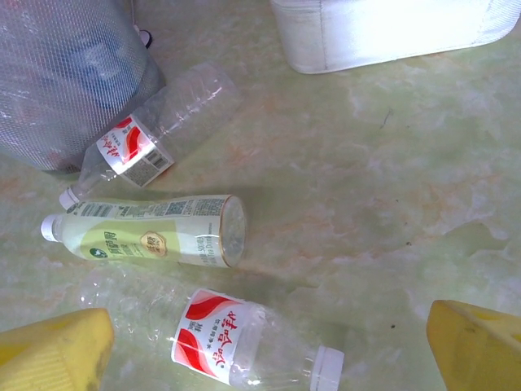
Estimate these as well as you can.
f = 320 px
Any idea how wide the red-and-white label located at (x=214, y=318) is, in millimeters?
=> Somewhere near 46 mm.
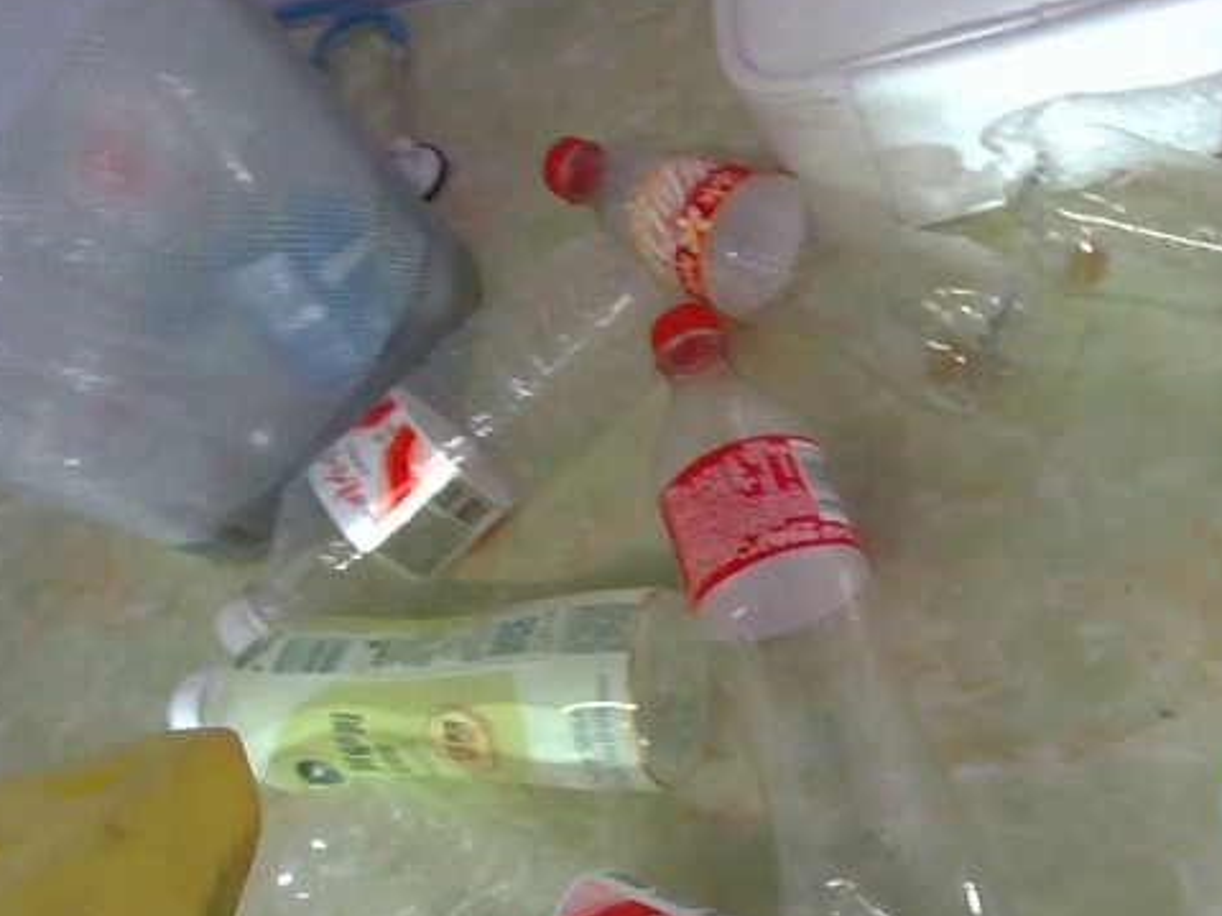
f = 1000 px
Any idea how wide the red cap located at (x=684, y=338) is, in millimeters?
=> Somewhere near 28 mm.
